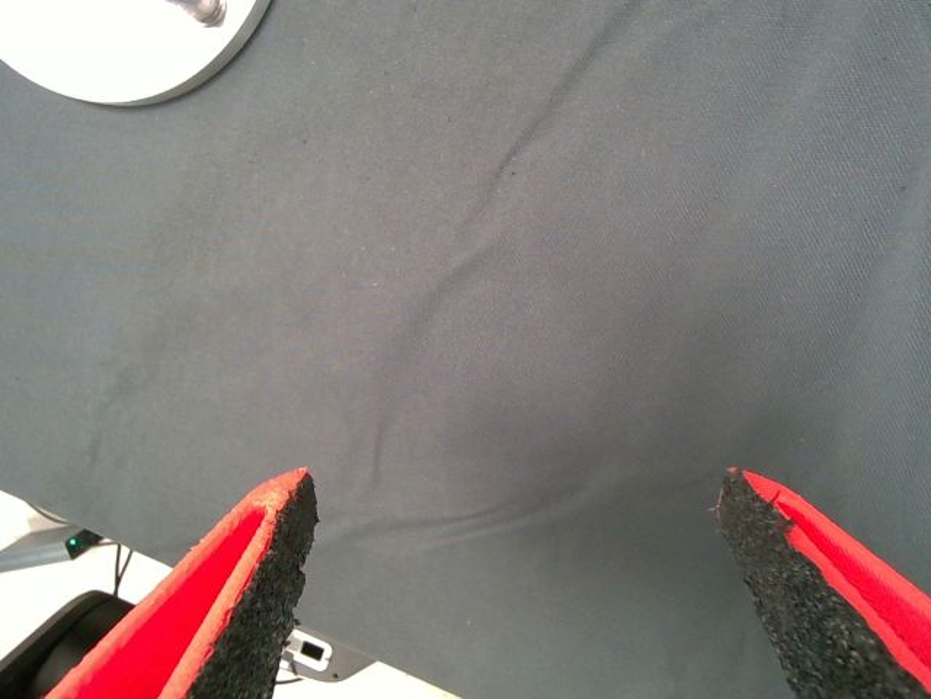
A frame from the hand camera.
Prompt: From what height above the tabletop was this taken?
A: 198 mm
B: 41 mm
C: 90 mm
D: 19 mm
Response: A

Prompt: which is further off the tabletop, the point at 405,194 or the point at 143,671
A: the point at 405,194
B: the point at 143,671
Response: B

